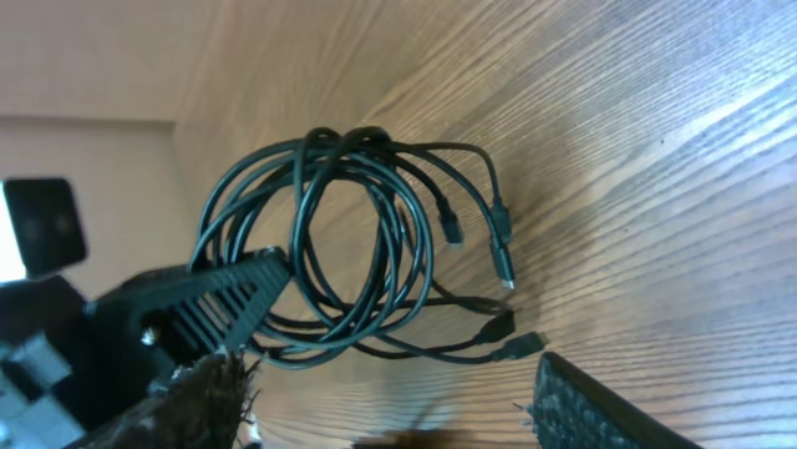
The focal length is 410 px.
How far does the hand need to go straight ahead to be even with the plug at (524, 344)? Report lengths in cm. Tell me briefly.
Looking down the gripper's axis, the fingertips are behind the plug at (524, 344) by 19.9cm.
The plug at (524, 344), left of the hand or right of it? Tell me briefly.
Relative to the gripper, the plug at (524, 344) is on the right.
